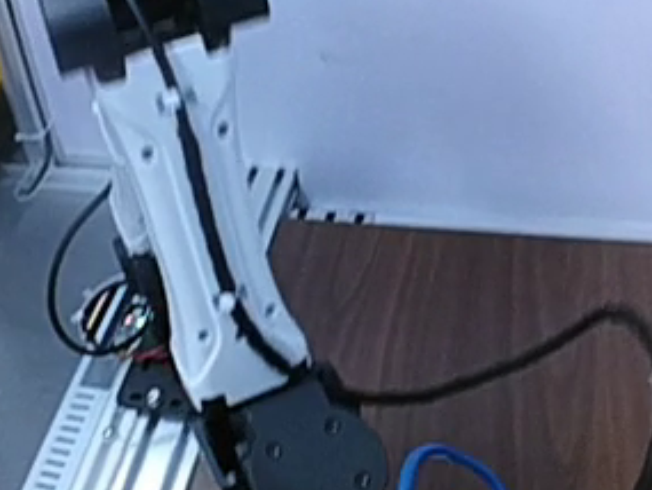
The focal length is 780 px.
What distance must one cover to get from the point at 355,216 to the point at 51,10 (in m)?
0.531

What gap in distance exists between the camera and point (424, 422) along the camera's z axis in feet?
1.914

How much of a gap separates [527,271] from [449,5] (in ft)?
0.811

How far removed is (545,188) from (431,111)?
14.3cm

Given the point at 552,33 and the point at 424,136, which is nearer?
the point at 552,33

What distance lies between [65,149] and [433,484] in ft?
1.803

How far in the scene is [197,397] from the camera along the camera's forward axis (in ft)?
1.209

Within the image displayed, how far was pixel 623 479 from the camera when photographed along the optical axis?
0.526 m

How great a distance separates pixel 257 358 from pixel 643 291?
0.427 m

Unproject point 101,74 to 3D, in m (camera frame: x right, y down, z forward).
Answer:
(-0.088, -0.065, 0.290)

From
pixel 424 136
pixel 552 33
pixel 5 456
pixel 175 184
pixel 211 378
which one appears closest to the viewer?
pixel 175 184

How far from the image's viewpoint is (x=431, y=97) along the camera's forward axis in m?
0.708

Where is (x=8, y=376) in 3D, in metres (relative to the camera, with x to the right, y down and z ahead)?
(-0.278, 0.117, 0.637)

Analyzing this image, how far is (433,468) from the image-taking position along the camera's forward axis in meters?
0.553

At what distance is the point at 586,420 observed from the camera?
0.568 m

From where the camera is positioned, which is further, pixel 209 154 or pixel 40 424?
pixel 40 424

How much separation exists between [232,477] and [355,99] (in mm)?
433

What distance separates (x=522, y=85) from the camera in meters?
0.680

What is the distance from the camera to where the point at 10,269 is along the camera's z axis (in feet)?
2.410

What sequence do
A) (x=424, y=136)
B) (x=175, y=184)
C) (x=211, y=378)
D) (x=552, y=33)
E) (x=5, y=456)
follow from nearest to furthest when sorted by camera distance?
1. (x=175, y=184)
2. (x=211, y=378)
3. (x=5, y=456)
4. (x=552, y=33)
5. (x=424, y=136)

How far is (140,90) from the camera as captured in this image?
30.1 centimetres

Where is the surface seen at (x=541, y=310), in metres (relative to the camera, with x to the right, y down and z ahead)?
(0.185, 0.058, 0.653)

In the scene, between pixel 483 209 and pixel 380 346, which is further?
pixel 483 209
